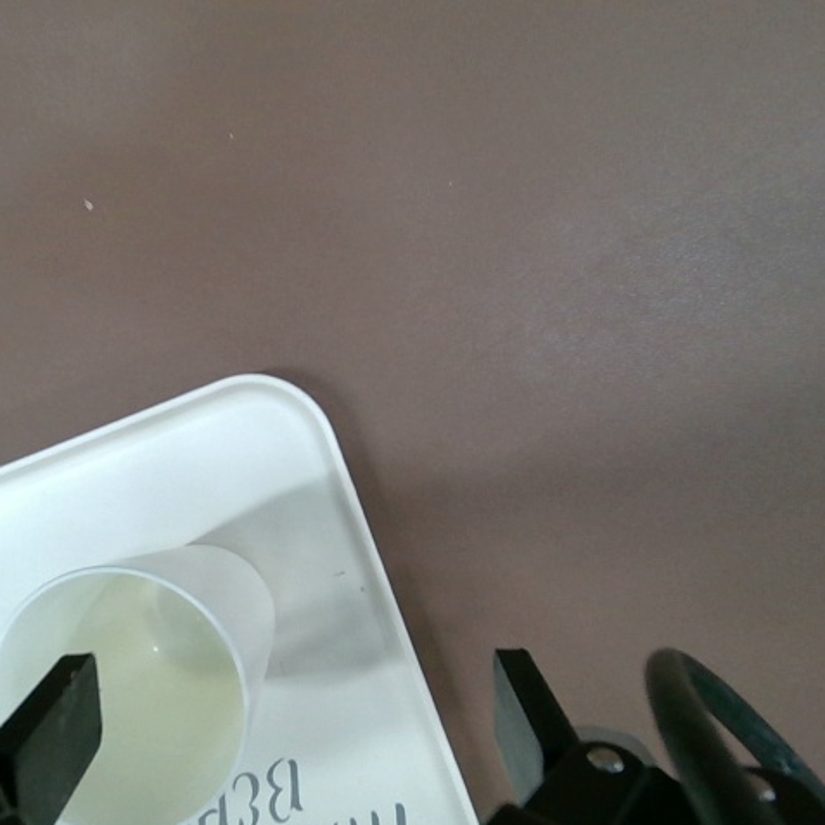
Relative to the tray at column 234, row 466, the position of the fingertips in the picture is lower.
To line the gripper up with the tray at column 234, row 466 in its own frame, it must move 2.9 cm up.
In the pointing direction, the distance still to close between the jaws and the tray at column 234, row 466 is 10.4 cm.
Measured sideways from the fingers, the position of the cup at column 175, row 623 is 5.2 cm to the left.
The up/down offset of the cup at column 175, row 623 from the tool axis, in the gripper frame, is 3.1 cm down.
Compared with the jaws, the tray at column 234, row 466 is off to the left.
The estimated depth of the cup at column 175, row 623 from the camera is 26.0 cm.
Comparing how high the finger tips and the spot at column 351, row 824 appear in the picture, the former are higher.
